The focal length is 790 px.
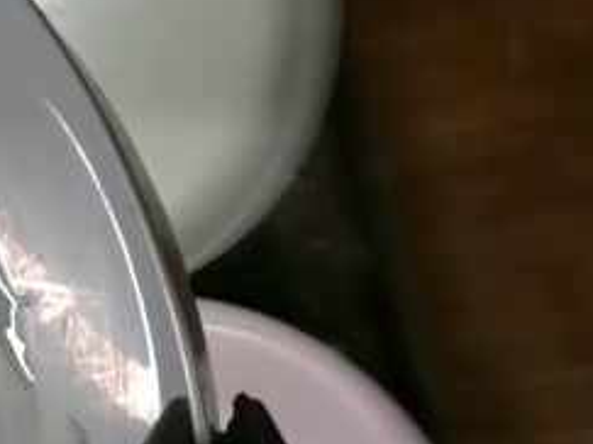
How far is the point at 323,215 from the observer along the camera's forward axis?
24.9 centimetres

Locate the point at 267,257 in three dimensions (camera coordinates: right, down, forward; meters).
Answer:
(-0.010, 0.011, 0.255)

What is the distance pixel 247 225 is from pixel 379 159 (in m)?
0.044

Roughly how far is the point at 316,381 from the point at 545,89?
0.107 meters

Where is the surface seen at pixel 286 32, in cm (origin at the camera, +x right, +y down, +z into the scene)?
(-0.3, -5.4, 22.4)

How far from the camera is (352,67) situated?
0.238 m

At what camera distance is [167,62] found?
0.798ft

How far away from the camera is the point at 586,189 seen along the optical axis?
0.764 feet

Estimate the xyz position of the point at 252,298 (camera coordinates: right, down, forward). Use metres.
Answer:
(-0.015, 0.024, 0.259)

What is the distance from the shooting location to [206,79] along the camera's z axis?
0.242 metres

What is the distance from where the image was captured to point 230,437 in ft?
0.270

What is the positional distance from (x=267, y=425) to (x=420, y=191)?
0.163 metres

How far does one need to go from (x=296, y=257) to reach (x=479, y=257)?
55 mm

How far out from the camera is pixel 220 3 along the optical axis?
0.748ft

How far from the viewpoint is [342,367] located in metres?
0.238

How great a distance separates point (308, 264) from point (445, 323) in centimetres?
4.4

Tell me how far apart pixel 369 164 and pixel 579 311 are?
0.239 feet

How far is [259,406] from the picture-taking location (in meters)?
0.093
